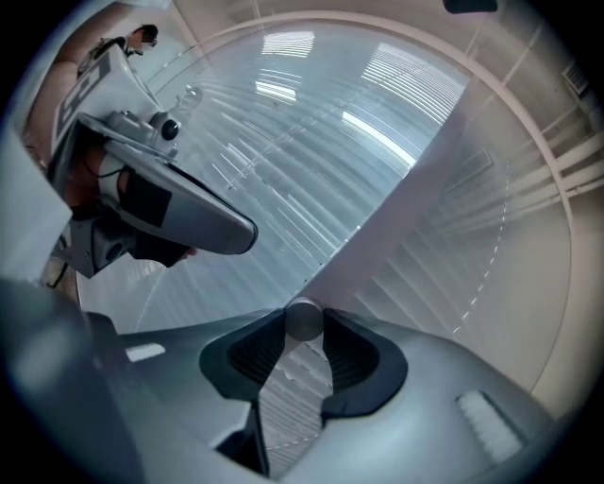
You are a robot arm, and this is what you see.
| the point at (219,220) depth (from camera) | 75 millimetres |
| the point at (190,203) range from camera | 63 millimetres |
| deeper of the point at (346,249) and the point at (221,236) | The point at (346,249) |
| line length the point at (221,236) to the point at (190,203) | 26 millimetres |
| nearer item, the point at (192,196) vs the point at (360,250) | The point at (192,196) |
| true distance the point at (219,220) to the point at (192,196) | 20 millimetres |
